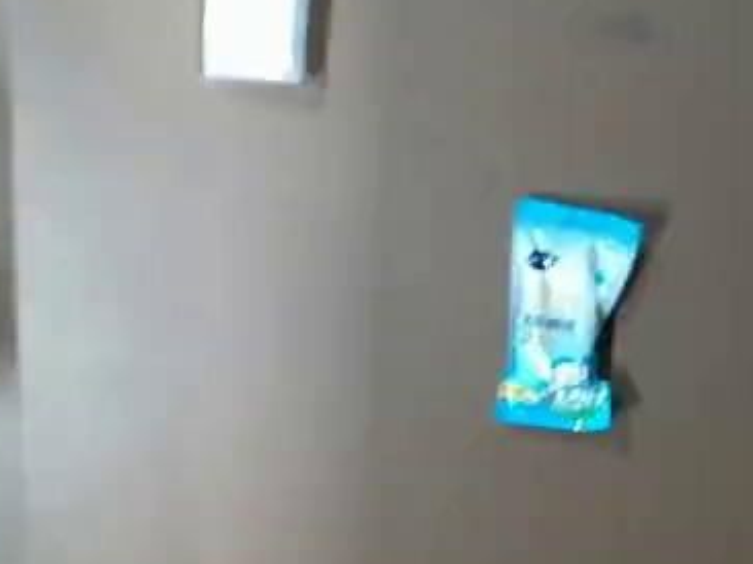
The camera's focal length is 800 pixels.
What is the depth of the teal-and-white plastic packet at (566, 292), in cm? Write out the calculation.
Real size ~ 17.0 cm
Edge pixels: (544, 427), (581, 208)
Size in pixels = sqrt((581 - 544)**2 + (427 - 208)**2) = 222 px
Depth = focal length * real size / size in pixels = 800 * 17.0 / 222 = 61.3 cm
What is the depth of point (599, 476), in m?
0.638
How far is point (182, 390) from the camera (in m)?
0.661
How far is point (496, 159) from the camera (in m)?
0.599
